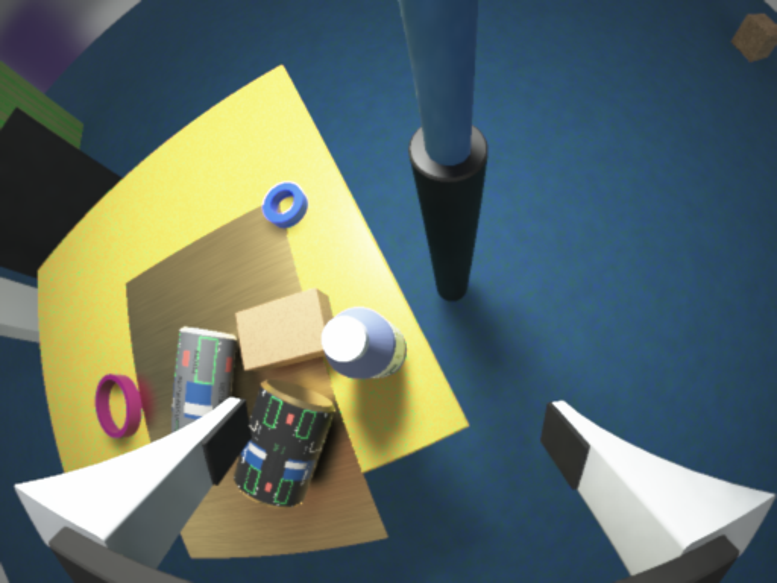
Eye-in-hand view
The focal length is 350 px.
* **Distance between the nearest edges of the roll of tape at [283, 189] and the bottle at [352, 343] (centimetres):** 15
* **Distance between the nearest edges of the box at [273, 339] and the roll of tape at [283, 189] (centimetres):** 9
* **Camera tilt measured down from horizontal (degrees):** 74
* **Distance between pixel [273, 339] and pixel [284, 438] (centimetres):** 10
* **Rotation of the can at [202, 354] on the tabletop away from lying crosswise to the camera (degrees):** 85
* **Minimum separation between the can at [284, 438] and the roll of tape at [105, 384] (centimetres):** 20
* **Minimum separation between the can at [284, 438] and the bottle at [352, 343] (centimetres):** 4
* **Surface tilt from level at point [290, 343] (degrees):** 0
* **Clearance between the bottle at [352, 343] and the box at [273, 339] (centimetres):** 1
